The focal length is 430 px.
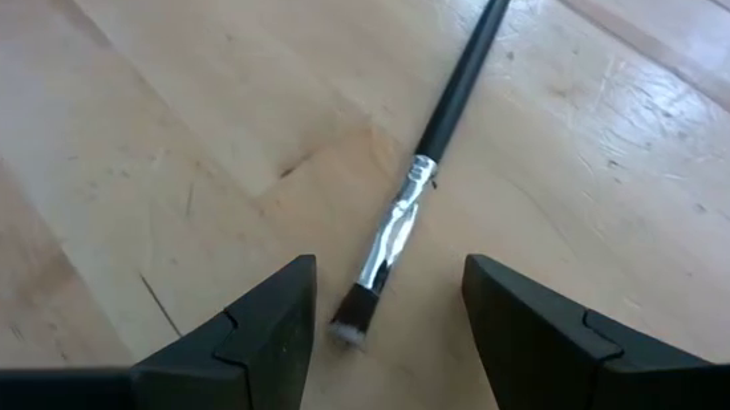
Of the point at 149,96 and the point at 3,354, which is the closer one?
the point at 3,354

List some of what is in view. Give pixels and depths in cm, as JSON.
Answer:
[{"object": "thin dark-handled paintbrush", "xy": [417, 169], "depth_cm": 11.5}]

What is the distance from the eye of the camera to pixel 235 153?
11.7 centimetres

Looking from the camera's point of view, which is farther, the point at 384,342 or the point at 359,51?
the point at 359,51

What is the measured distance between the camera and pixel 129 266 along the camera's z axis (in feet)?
0.338

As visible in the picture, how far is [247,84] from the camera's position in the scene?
12.6 cm

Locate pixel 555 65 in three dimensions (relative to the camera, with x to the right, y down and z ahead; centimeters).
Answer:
(5.9, -4.3, 13.4)

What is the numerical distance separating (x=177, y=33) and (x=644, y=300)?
0.493 ft

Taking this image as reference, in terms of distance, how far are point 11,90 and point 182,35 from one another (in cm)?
5.1

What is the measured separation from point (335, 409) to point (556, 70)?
0.115m

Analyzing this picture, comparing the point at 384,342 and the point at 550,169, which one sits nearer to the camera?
the point at 384,342

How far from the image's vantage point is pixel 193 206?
0.110 meters

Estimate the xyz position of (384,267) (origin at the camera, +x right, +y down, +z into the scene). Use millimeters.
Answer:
(5, 15, 104)

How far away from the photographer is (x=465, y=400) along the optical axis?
0.308 feet

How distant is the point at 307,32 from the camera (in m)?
0.135

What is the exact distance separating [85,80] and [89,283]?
62 mm

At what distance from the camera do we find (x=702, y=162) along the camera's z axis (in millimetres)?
121

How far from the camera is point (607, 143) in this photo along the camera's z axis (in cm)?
12.3
